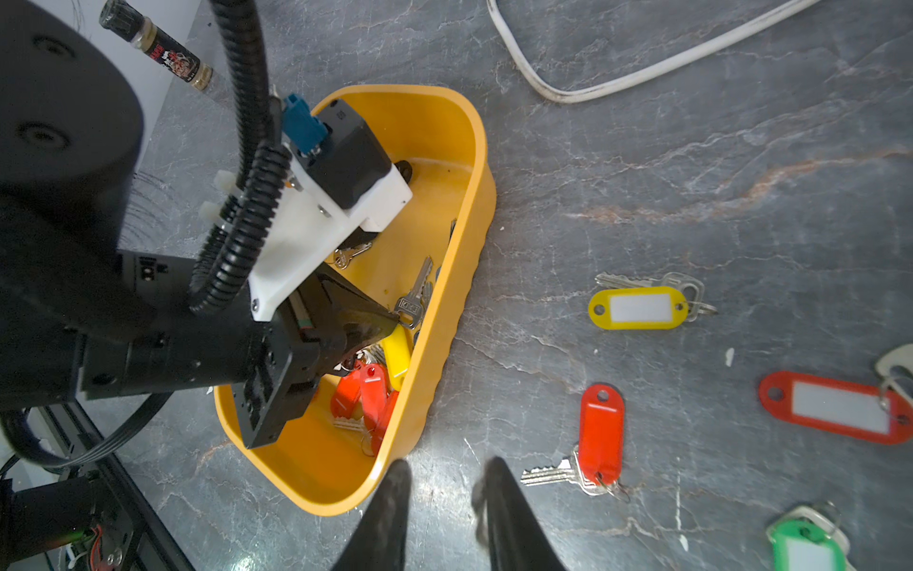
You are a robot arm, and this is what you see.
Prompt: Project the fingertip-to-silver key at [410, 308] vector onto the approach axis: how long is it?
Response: about 5.8in

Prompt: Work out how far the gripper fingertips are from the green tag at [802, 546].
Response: about 6.6in

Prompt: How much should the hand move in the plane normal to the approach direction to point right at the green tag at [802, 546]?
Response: right: 6.0in, down: 2.7in

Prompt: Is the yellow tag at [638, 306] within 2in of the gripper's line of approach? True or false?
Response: false

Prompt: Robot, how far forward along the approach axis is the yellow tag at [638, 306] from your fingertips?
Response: about 3.8in

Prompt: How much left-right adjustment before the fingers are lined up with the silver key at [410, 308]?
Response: left: 1.2in

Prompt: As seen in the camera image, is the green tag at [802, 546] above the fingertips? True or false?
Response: false

